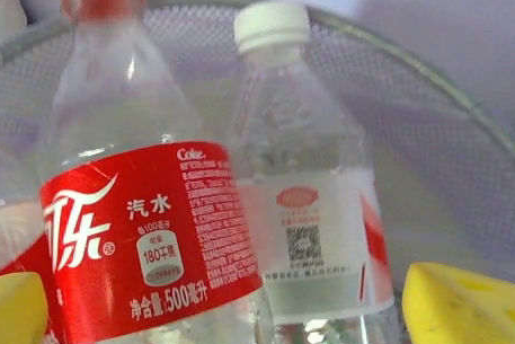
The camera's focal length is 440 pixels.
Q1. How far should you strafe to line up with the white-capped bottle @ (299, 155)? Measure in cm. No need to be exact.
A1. 3cm right.

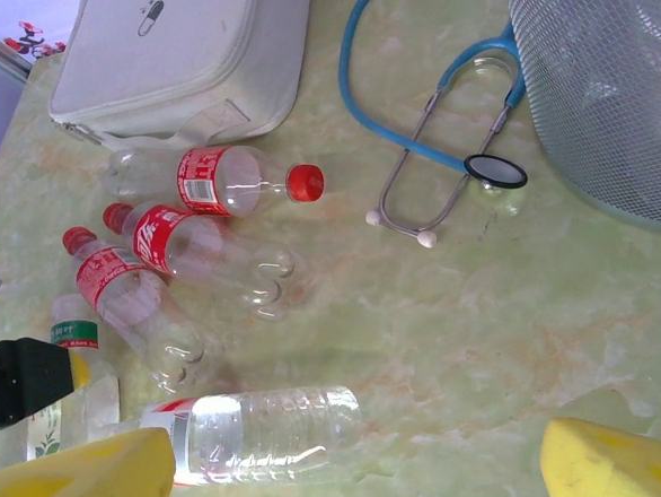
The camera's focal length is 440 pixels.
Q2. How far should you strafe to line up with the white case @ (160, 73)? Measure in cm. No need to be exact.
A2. 17cm left.

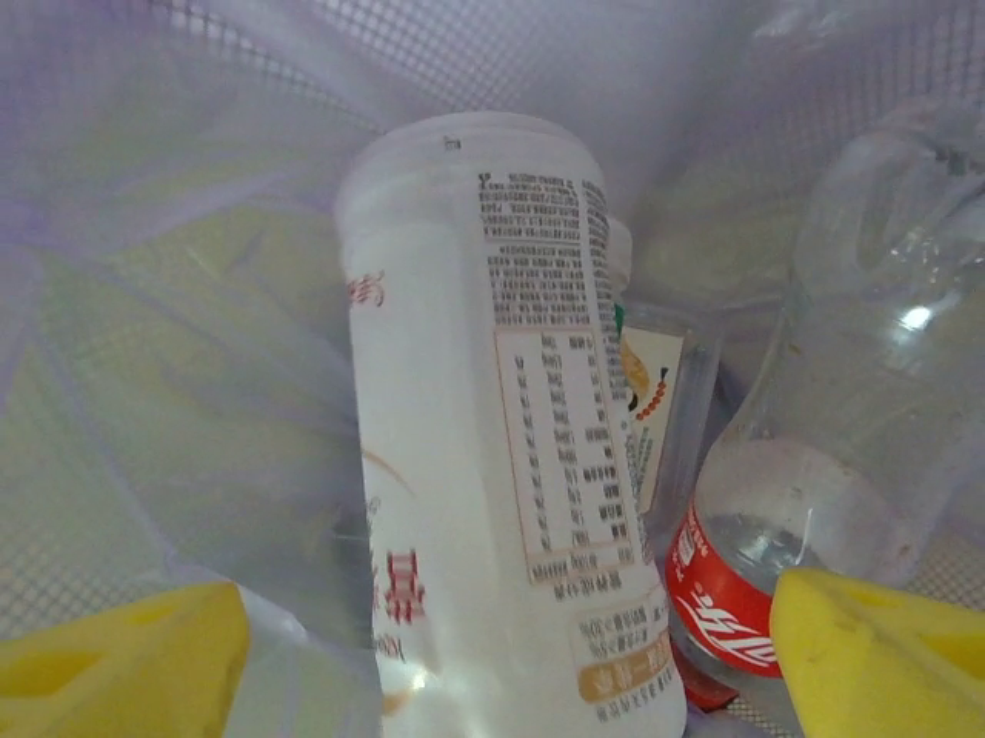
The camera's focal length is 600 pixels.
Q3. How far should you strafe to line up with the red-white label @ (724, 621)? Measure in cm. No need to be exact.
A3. 7cm right.

